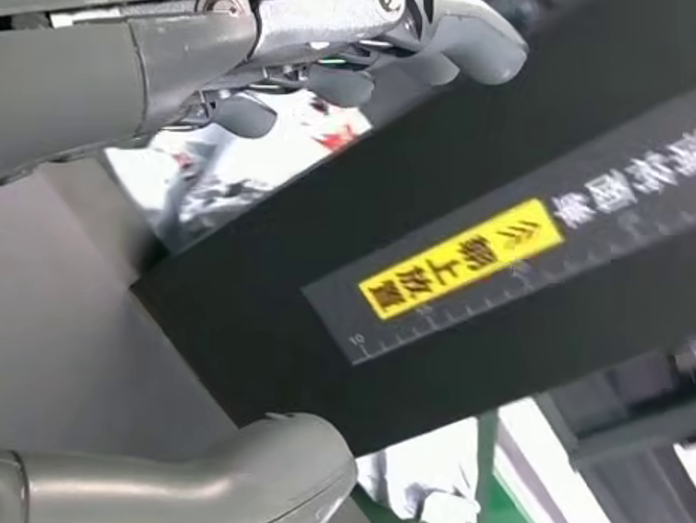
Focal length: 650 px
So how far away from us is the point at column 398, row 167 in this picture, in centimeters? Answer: 28 centimeters
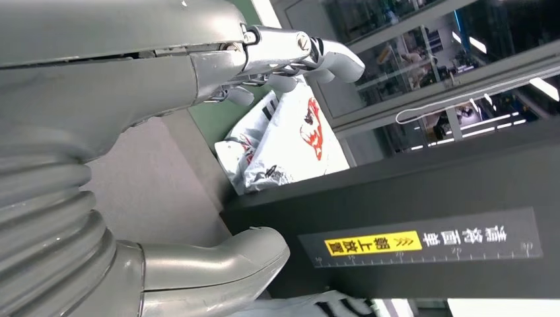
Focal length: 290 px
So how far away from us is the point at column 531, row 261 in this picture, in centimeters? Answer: 23 centimeters
